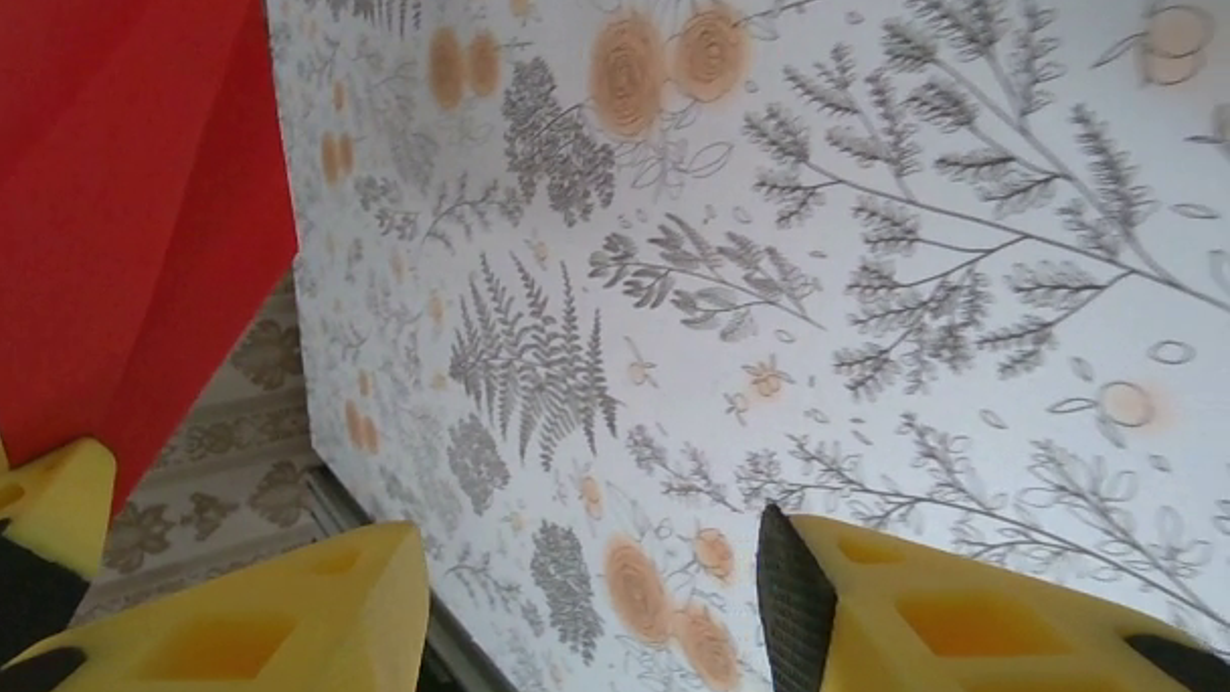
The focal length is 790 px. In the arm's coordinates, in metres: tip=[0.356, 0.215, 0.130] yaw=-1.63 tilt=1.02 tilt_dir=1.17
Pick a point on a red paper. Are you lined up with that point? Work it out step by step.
Red paper: at (112, 170)
Going straight down, the gripper lands at: (1087, 375)
Gap right in the picture ~ -0.180 m
Gap up in the picture ~ 0.041 m
Picture right, in the arm's axes = (cos(yaw), sin(yaw)) = (cos(-1.63), sin(-1.63)) = (-0.059, -0.998)
Picture up, in the arm's axes = (-sin(yaw), cos(yaw)) = (0.998, -0.059)
Move = gap right * picture right + gap up * picture up = -0.180 * (-0.059, -0.998) + 0.041 * (0.998, -0.059) = (0.052, 0.177) m
Goal = tip + move = (0.356, 0.215) + (0.052, 0.177) = (0.408, 0.392) m
Length of the move = sqrt(0.052**2 + 0.177**2) = 0.184 m
Lined up (within 0.02 m)? 0.184 >= 0.02, so no
